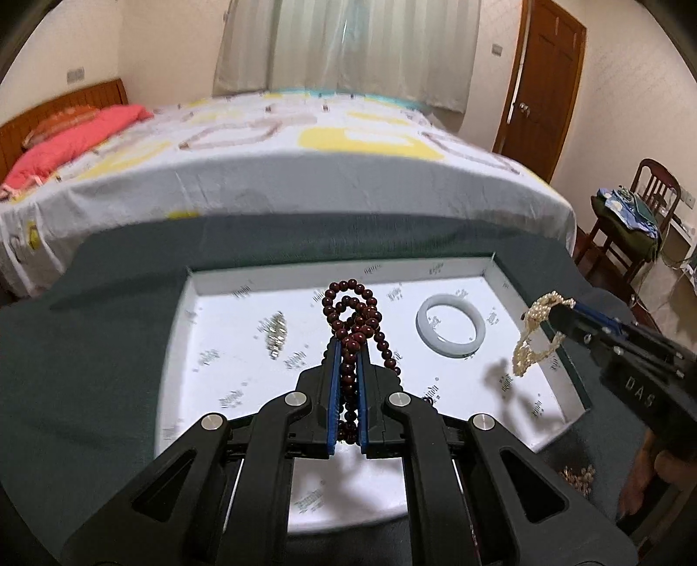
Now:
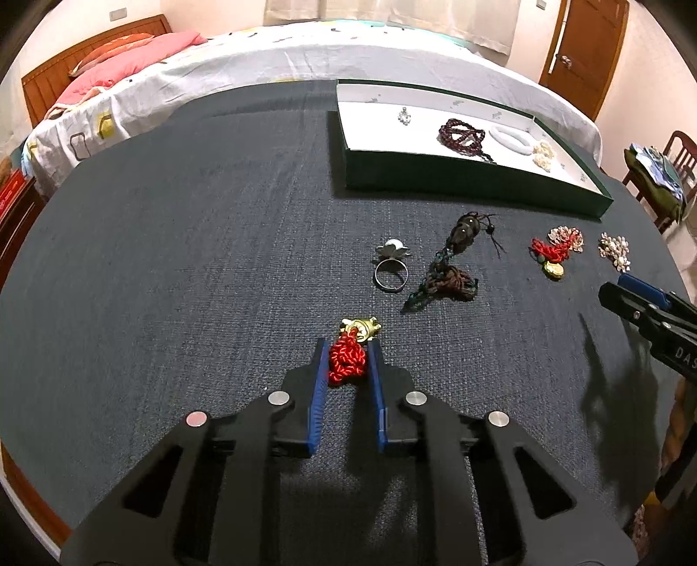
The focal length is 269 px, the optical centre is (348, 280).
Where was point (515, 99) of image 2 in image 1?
[469, 199]
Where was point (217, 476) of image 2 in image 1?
on the gripper
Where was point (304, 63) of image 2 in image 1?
[197, 188]
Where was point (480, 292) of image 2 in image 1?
out of view
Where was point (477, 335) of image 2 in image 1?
out of view
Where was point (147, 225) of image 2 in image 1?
out of view
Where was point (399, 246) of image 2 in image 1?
out of view
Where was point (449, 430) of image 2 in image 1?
on the gripper
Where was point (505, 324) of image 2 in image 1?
out of view
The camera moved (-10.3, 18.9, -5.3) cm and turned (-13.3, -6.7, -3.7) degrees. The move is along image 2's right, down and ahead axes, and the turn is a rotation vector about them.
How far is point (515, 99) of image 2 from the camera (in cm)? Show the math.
In image 1: (469, 199)
Lens distortion: too large to triangulate
Depth by eye ≈ 41.0 cm
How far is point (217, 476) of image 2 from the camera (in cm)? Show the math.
In image 1: it moves with the camera, so can't triangulate
Depth by eye ≈ 4.8 cm
